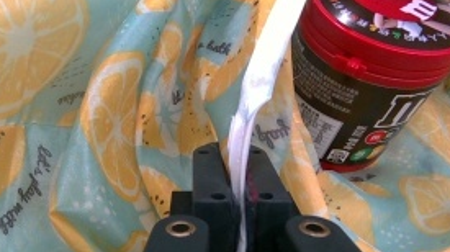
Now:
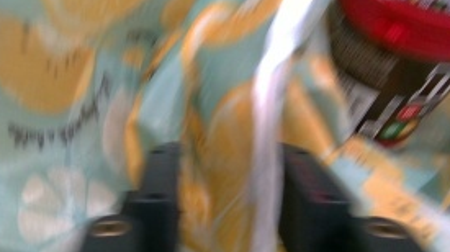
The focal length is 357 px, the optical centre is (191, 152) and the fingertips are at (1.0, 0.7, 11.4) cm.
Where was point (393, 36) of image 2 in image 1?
[354, 66]
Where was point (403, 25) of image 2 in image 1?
[363, 55]
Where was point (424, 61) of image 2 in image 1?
[386, 88]
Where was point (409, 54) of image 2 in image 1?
[371, 83]
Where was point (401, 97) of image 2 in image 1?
[366, 124]
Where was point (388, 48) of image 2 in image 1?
[350, 78]
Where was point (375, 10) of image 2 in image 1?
[335, 41]
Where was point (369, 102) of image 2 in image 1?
[334, 131]
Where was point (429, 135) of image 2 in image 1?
[397, 154]
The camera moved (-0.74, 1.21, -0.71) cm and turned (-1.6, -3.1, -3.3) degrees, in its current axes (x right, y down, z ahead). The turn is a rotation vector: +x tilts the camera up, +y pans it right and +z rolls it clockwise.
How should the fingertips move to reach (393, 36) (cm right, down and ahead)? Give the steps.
Match in image 1: (354, 66)
Lens distortion: small
Without the rotation = (354, 66) rotated by (1.6, 3.1, 3.3) degrees = (384, 63)
Parallax in y = 63 − 36 = 27 px
Pixels from centre = 63 − 152 = -89 px
Depth = (focal length × move down − pixels from centre × move ahead) ÷ parallax = (357 × 1.21 − (-89) × (-0.71)) ÷ 27 = (431.97 − 63.19) ÷ 27 = 368.78 ÷ 27 = 13.7 cm
Right of the camera = (x − centre x) × depth ÷ focal length = (393 − 191) × 13.7 ÷ 357 = 7.8 cm
Down from the camera = (y − centre y) × depth ÷ focal length = (36 − 152) × 13.7 ÷ 357 = -4.5 cm
From the fingertips = (right, down, depth) − fingertips = (7.8, -4.5, 13.7) − (1.0, 0.7, 11.4) = (6.8, -5.2, 2.3) cm
Would closing now pinch that exact spot? no
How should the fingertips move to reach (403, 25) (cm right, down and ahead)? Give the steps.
Match in image 1: (363, 55)
Lens distortion: small
Without the rotation = (363, 55) rotated by (1.6, 3.1, 3.3) degrees = (395, 52)
Parallax in y = 52 − 25 = 27 px
Pixels from centre = 52 − 152 = -100 px
Depth = (focal length × move down − pixels from centre × move ahead) ÷ parallax = (357 × 1.21 − (-100) × (-0.71)) ÷ 27 = (431.97 − 71) ÷ 27 = 360.97 ÷ 27 = 13.4 cm
Right of the camera = (x − centre x) × depth ÷ focal length = (403 − 191) × 13.4 ÷ 357 = 8.0 cm
Down from the camera = (y − centre y) × depth ÷ focal length = (25 − 152) × 13.4 ÷ 357 = -4.8 cm
From the fingertips = (right, down, depth) − fingertips = (8.0, -4.8, 13.4) − (1.0, 0.7, 11.4) = (7.0, -5.5, 2.0) cm
Would closing now pinch that exact spot? no
